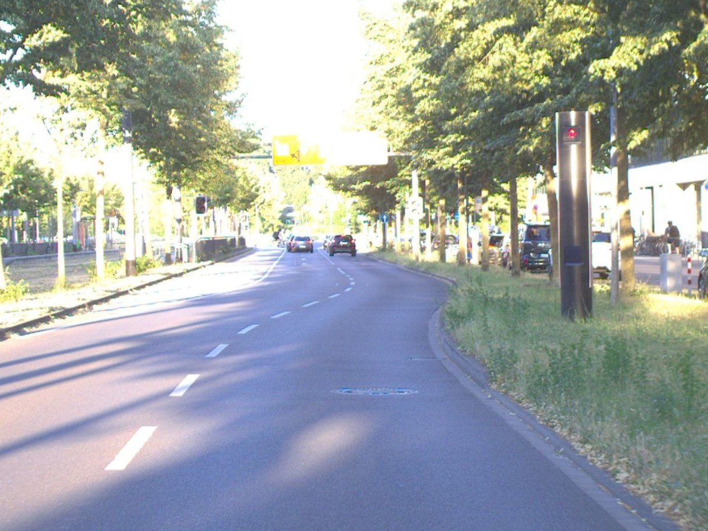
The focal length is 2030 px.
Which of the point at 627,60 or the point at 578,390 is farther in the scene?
the point at 627,60

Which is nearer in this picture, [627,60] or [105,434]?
[105,434]

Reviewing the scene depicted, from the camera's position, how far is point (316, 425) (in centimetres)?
1699

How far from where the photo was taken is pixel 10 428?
16718 millimetres

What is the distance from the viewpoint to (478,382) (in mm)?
22315

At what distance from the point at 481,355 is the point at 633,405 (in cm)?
766

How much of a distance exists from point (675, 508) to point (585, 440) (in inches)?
157

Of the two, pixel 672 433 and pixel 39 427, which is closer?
pixel 672 433

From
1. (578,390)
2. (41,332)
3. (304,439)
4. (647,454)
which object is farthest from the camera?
(41,332)

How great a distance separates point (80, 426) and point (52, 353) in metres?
10.7

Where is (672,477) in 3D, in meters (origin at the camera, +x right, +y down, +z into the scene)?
(1.84, 1.21, 11.74)

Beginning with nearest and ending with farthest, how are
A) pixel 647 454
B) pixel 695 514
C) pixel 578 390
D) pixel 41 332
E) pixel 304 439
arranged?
pixel 695 514
pixel 647 454
pixel 304 439
pixel 578 390
pixel 41 332

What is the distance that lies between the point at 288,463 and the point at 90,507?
96.6 inches

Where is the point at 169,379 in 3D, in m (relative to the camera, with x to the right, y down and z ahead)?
(-2.04, 1.25, 22.43)

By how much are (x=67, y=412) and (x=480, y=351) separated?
8118 millimetres

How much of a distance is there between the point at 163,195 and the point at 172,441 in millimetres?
63411

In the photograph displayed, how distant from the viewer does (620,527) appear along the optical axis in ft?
35.9

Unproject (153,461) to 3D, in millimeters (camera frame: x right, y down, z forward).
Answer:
(-1395, 1355, 14114)

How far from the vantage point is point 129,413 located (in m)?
18.2

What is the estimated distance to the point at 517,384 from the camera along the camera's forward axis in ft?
64.4

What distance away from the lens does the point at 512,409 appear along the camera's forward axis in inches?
732

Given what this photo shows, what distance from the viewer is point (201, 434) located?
16.0m

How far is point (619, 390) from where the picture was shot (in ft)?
55.5
